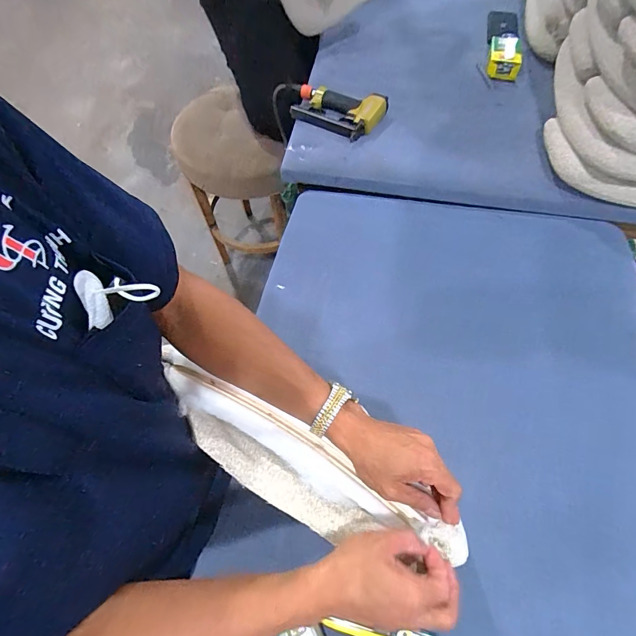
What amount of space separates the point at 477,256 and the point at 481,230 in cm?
6.8

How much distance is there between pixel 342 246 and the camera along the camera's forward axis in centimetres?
84.6

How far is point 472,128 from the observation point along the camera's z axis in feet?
3.06

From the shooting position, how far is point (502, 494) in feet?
1.94

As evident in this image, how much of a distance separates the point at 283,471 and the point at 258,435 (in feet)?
0.16

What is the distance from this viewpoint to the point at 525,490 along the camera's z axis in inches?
23.27

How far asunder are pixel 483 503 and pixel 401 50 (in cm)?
113.8

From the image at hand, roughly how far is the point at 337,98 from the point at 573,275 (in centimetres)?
67.4

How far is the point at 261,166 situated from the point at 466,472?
3.476ft

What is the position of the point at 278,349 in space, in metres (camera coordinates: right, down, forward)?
(-0.041, 0.034, 0.389)

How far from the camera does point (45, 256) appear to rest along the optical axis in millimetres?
224

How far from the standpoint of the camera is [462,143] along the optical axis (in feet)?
2.99

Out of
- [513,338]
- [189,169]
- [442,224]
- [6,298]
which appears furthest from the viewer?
[189,169]

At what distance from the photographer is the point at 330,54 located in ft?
3.38

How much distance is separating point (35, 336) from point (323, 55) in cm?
111.6

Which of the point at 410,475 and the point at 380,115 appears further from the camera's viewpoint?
the point at 380,115

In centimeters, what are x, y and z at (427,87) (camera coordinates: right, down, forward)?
(29.5, -61.7, 100.4)

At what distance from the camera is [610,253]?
29.14 inches

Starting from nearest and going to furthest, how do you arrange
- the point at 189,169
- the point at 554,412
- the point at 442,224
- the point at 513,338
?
the point at 554,412
the point at 513,338
the point at 442,224
the point at 189,169

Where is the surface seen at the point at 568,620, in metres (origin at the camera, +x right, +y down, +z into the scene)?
(0.349, 0.421, 0.480)

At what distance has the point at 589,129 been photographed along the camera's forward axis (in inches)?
27.72

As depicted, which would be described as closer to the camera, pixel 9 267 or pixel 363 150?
pixel 9 267

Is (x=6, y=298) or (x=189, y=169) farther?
(x=189, y=169)
